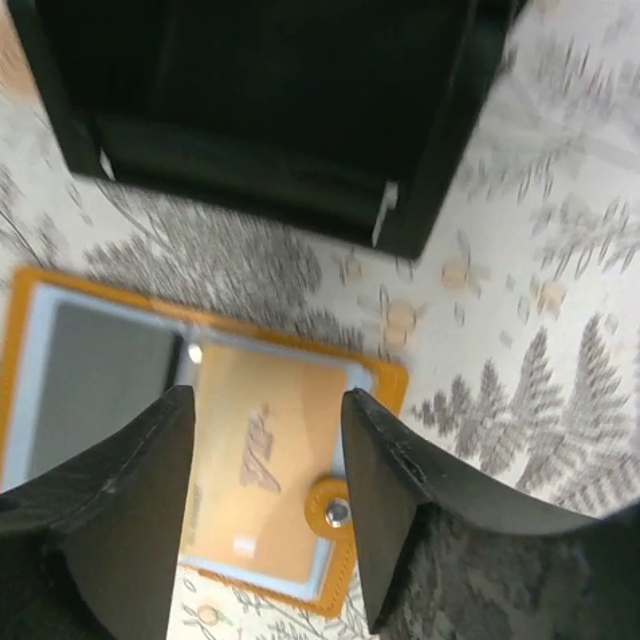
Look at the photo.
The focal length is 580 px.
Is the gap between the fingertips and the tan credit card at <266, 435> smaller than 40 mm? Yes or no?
No
